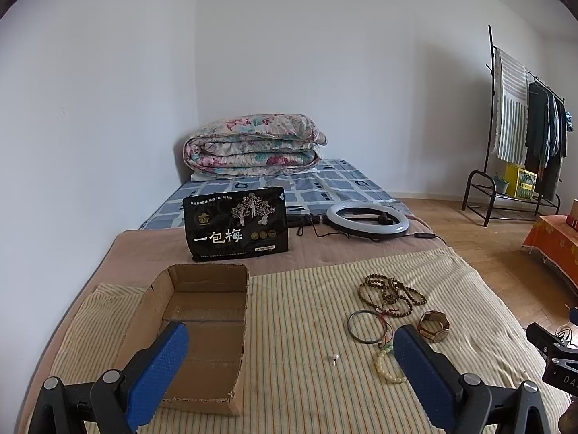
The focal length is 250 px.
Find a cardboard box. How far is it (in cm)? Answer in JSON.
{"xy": [206, 297], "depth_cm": 44.3}
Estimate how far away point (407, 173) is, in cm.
179.5
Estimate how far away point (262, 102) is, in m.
1.456
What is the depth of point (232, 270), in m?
0.439
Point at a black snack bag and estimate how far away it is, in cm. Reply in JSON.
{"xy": [235, 224], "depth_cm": 55.4}
